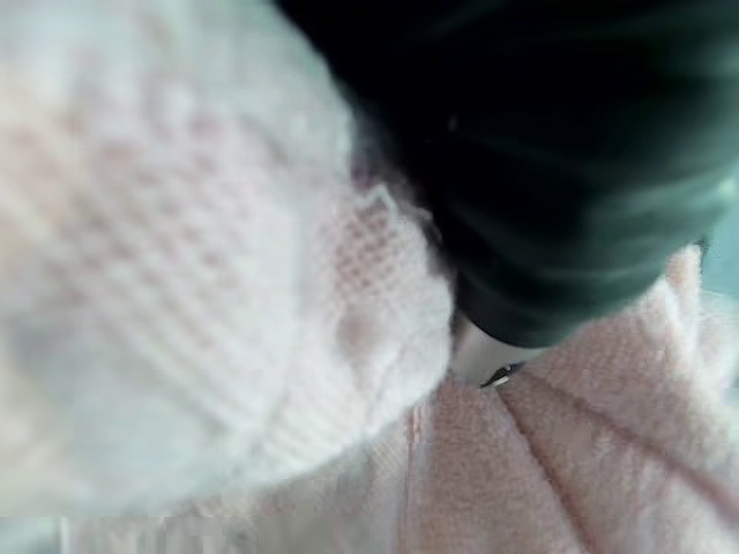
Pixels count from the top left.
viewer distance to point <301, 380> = 7.8 centimetres
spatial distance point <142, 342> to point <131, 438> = 1.7 centimetres
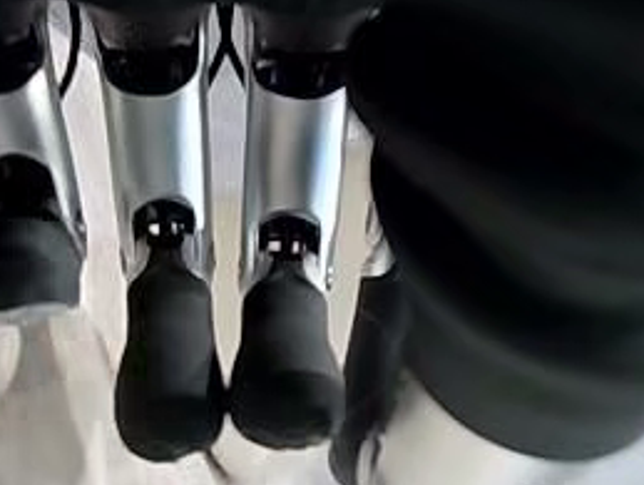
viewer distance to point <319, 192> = 14.5 centimetres
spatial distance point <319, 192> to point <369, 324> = 2.8 centimetres
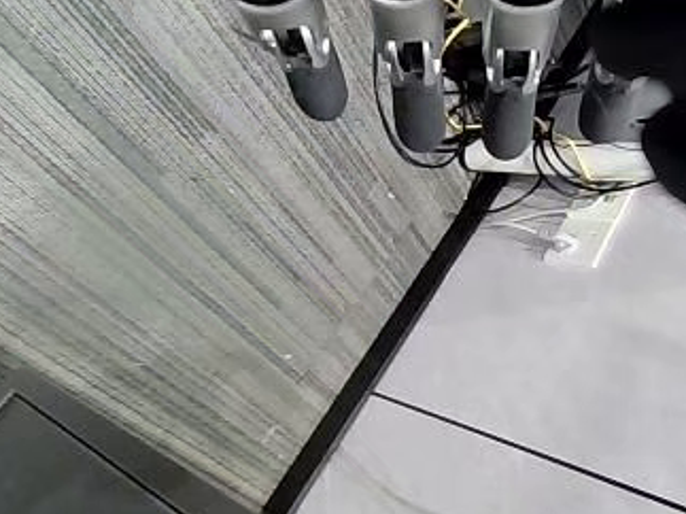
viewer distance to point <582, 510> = 65.2 centimetres
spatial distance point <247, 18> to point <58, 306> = 60.8 centimetres
